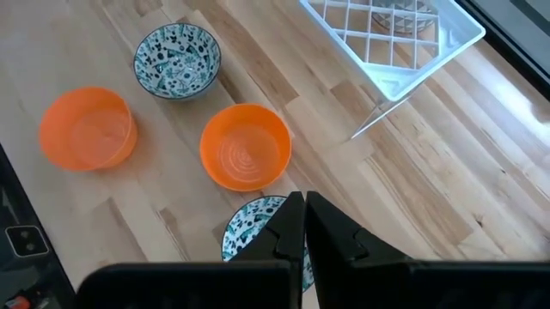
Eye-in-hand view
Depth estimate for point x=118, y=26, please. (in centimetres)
Depth: 47 centimetres.
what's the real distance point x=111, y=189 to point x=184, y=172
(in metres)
I get 0.11 metres.
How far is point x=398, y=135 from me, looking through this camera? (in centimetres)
Its depth is about 43 centimetres.
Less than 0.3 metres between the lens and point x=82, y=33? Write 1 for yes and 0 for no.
0
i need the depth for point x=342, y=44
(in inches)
Close to 11 inches.
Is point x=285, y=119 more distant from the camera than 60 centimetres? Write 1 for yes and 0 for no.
0
